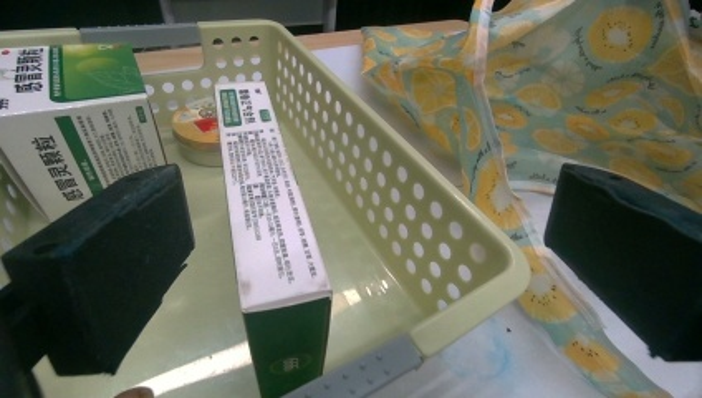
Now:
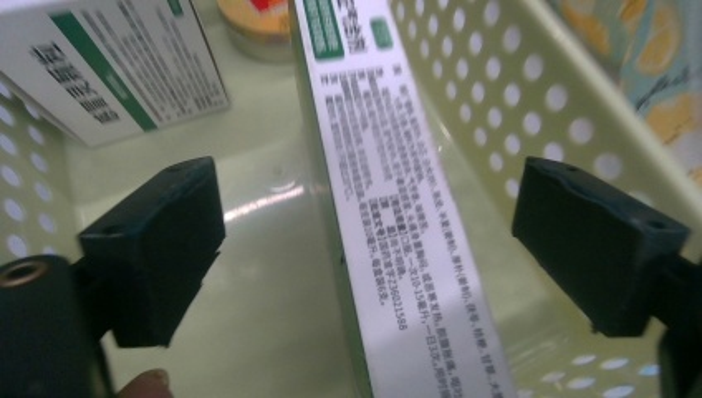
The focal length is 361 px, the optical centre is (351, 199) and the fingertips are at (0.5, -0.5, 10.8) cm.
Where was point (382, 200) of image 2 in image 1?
[254, 184]
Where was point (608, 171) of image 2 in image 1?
[403, 176]
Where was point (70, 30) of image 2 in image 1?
[65, 128]
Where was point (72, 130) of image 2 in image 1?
[40, 205]
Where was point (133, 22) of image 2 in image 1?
[110, 125]
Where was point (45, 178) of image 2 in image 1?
[9, 236]
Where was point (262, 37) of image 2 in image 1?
[204, 146]
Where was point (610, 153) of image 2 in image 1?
[401, 166]
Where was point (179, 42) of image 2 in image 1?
[141, 141]
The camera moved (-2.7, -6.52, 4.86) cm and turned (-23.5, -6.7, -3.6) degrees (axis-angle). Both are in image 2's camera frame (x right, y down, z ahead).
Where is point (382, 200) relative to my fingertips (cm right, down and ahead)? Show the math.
Same point in image 1: (254, 184)
Lens distortion: small
With the camera's turn undone = (254, 184) rotated by (23.5, 6.7, 3.6) degrees = (297, 21)
Disparity in y = 21 − 200 = -179 px
Pixels from centre = 21 − 199 = -178 px
Depth = (focal length × move down − pixels from centre × move ahead) ÷ disparity = (361 × (-6.52) − (-178) × 4.86) ÷ (-179) = (-2353.72 − (-865.08)) ÷ (-179) = -1488.64 ÷ (-179) = 8.3 cm
Right of the camera = (x − centre x) × depth ÷ focal length = (382 − 351) × 8.3 ÷ 361 = 0.7 cm
Down from the camera = (y − centre y) × depth ÷ focal length = (200 − 199) × 8.3 ÷ 361 = 0.0 cm
Offset = (right, down, depth) − fingertips = (0.7, 0.0, 8.3) − (0.5, -0.5, 10.8) = (0.2, 0.5, -2.5) cm
Would closing now pinch that exact spot? maybe
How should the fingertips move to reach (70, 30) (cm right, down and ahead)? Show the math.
Same point in image 1: (65, 128)
Lens distortion: small
With the camera's turn undone = (65, 128) rotated by (23.5, 6.7, 3.6) degrees = (93, -55)
Disparity in y = -55 − 30 = -85 px
Pixels from centre = -55 − 199 = -254 px
Depth = (focal length × move down − pixels from centre × move ahead) ÷ disparity = (361 × (-6.52) − (-254) × 4.86) ÷ (-85) = (-2353.72 − (-1234.44)) ÷ (-85) = -1119.28 ÷ (-85) = 13.2 cm
Right of the camera = (x − centre x) × depth ÷ focal length = (70 − 351) × 13.2 ÷ 361 = -10.3 cm
Down from the camera = (y − centre y) × depth ÷ focal length = (30 − 199) × 13.2 ÷ 361 = -6.2 cm
Offset = (right, down, depth) − fingertips = (-10.3, -6.2, 13.2) − (0.5, -0.5, 10.8) = (-10.8, -5.7, 2.4) cm
Would closing now pinch that exact spot? no
